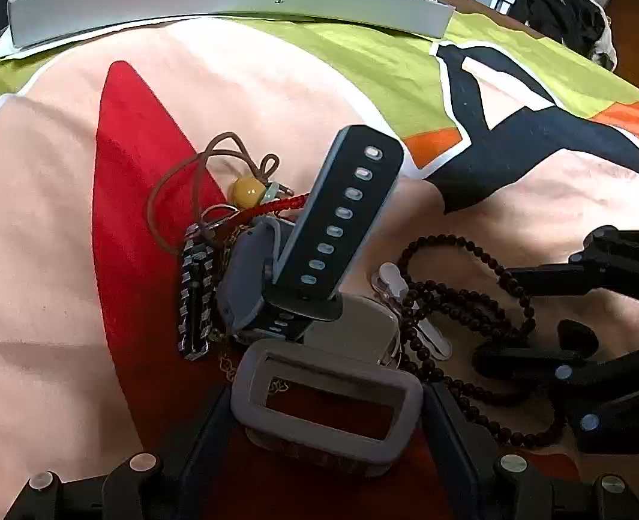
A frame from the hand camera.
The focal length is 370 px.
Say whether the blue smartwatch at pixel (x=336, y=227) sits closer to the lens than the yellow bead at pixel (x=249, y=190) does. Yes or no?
yes
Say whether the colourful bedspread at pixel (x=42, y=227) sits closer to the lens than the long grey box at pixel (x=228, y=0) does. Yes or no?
yes
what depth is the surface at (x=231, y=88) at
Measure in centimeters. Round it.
approx. 19 cm
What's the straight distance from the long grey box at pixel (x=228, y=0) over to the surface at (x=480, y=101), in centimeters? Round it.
approx. 20 cm
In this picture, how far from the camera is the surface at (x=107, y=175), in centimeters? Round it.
approx. 14 cm
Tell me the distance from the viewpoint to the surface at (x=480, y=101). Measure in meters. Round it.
approx. 0.26 m
